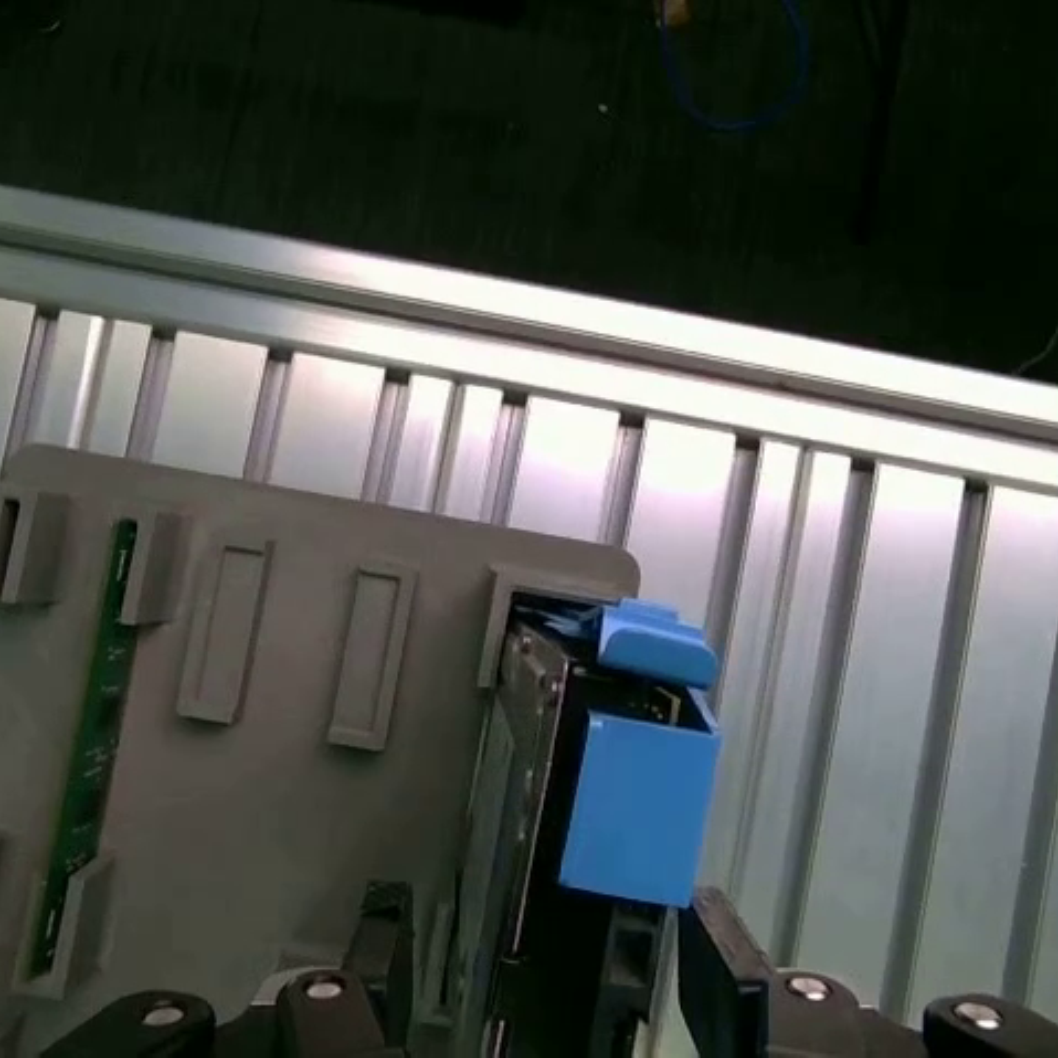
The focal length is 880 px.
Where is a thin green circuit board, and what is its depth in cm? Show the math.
Position in the image: (115, 643)
Endpoints: (51, 965), (136, 536)
Span in the image = sqrt((136 - 51)**2 + (965 - 536)**2) = 437 px
Real span ~ 12.8 cm
Distance = focal length * real span / span in the image = 880 * 12.8 / 437 = 25.8 cm
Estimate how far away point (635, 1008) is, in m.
0.132
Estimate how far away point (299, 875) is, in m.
0.276
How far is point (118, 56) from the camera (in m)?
1.105
